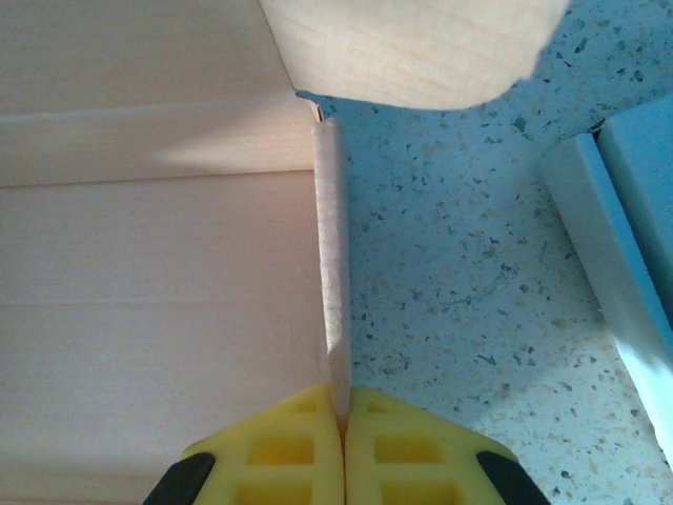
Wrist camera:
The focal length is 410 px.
### Along the viewing direction, how far away is the surface at (489, 224)? Tell me briefly.
Around 0.118m.

### Say the depth of the surface at (79, 250). Tell me briefly.
Roughly 0.127m.

### Please report the distance between the lens and the surface at (159, 418). Tell me briefly.
Depth: 0.123m.

### How far back from the lens is the surface at (243, 347)? Tell me briefly.
0.120m from the camera.

### Report the depth value at the surface at (61, 477). Tell me briefly.
It's about 0.126m away.

### How far are the surface at (61, 477) and the surface at (243, 347) from each other? Tell me briefly.
0.072m

### If you stretched a string from the surface at (411, 84) straight to the surface at (246, 381), how long would it be? Tell me briefly.
Around 0.100m.

### Quick one: depth of the surface at (411, 84)? Tell me briefly.
It's about 0.122m away.

